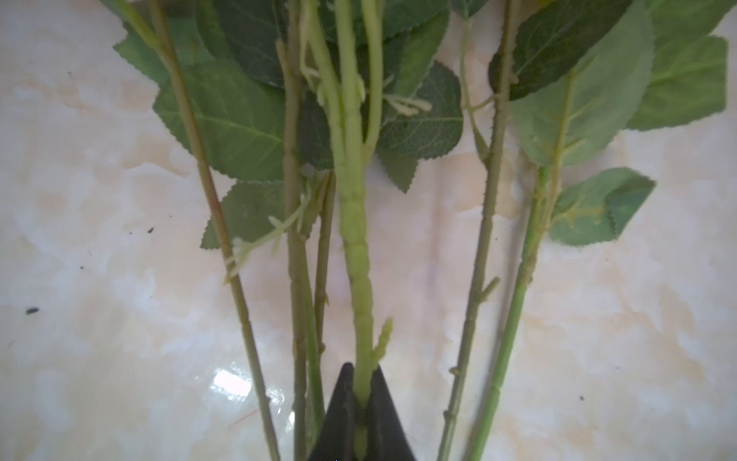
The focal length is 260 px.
1. depth from camera for the surface at column 79, row 444
I need it in cm. Return JSON.
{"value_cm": 11.4}
2. Would you say the surface at column 523, row 75 lies more than 7 cm from where the camera is? Return JSON.
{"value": true}
3. Find the depth of the surface at column 599, row 57. I need it in cm. Return JSON.
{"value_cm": 8.7}
4. please estimate depth for the surface at column 194, row 129
I need it in cm. Return JSON.
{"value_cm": 8.3}
5. Find which of the surface at column 373, row 383 and the surface at column 596, row 261 lies farther from the camera. Return JSON.
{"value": "surface at column 596, row 261"}
6. Quick one: depth of the surface at column 105, row 318, in cm? Return JSON.
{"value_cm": 11.3}
